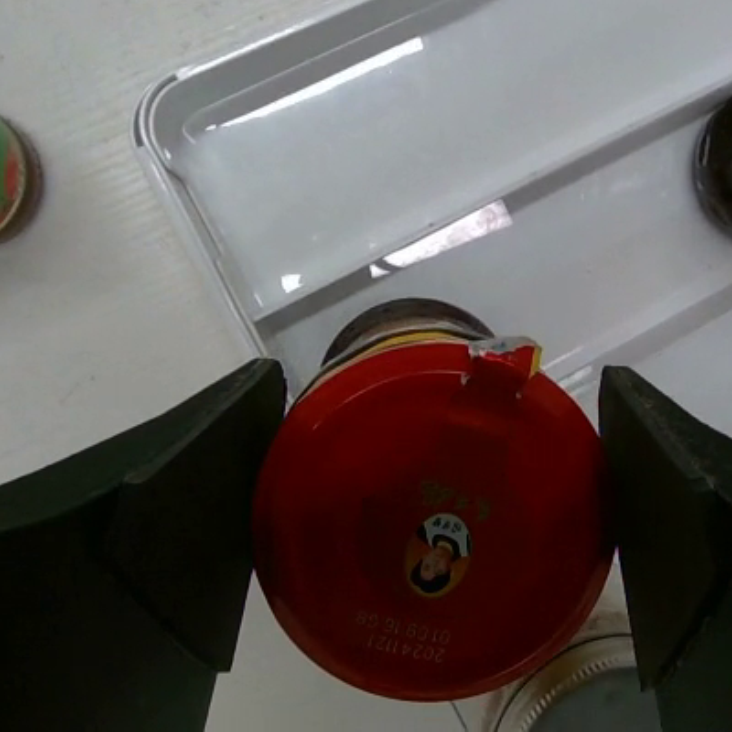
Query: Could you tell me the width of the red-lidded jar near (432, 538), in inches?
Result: 2.5in.
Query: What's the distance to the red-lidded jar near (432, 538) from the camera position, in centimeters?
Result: 12.1cm.
